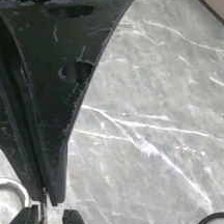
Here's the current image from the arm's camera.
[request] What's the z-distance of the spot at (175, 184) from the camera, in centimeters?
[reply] Roughly 46.8 centimeters
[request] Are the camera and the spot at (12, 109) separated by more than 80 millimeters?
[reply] Yes
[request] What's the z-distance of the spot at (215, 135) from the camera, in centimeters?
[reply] Roughly 51.4 centimeters
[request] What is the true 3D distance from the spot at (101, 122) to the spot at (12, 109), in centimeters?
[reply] Roughly 36.2 centimeters
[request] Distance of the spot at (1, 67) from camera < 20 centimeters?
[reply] Yes
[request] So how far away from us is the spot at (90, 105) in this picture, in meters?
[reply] Roughly 0.484 meters
